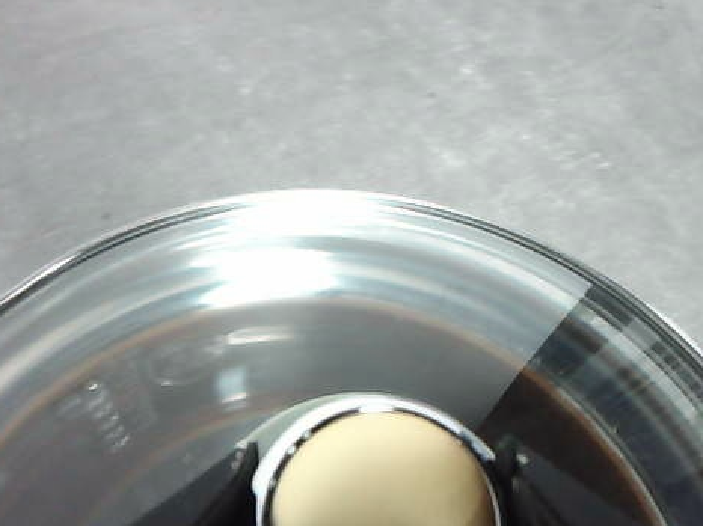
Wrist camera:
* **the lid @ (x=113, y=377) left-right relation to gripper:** Left.
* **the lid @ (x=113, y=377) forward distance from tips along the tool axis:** 2.5 in.
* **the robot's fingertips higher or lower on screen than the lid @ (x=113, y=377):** Lower.
